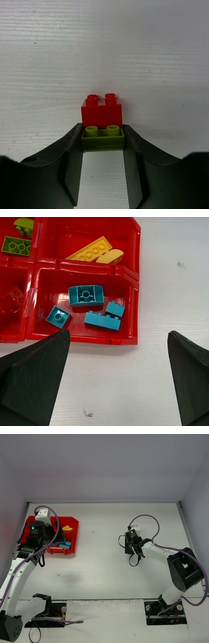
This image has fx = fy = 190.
For alignment with the red tray at (137, 261), the direction of travel is right.
In the pointing direction, the distance still to close between the jaws and the red tray at (137, 261) is 22.7 cm.
